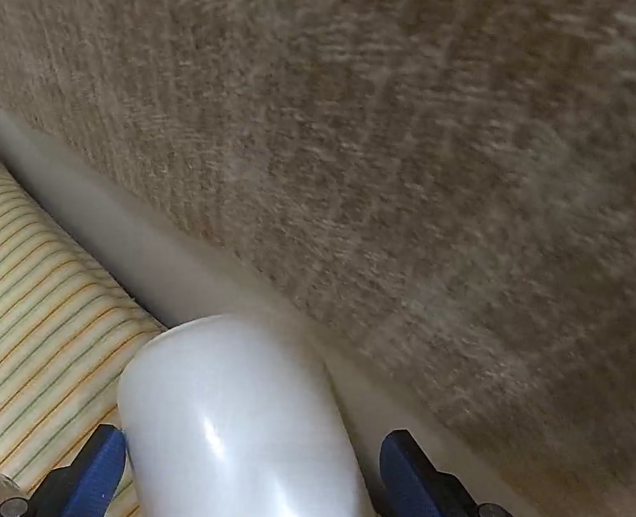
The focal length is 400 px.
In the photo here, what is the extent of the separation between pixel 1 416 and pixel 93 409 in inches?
1.64

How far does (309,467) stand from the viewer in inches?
3.23

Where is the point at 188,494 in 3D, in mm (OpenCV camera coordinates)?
(-28, 54, 75)

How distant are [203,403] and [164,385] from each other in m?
0.011

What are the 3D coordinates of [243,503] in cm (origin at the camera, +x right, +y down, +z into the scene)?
(-1.5, 5.4, 7.4)

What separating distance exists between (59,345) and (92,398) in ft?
0.090

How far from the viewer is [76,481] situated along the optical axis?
6.6cm

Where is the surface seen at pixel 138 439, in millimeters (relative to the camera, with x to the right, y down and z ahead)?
(-46, 46, 86)

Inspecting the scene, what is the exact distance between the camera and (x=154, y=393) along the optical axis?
87 millimetres

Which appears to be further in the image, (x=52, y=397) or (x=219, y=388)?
(x=52, y=397)

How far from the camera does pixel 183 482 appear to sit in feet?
0.251

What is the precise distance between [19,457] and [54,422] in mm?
21

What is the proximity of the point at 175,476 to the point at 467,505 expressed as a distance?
0.069 metres

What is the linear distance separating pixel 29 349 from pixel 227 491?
0.113m

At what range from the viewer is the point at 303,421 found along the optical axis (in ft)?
0.291

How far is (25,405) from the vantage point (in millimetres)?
113

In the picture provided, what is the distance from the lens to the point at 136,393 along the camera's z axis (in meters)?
0.090

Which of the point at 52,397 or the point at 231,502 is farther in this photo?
the point at 52,397

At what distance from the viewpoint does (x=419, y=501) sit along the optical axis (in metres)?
0.078

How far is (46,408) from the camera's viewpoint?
4.56 inches
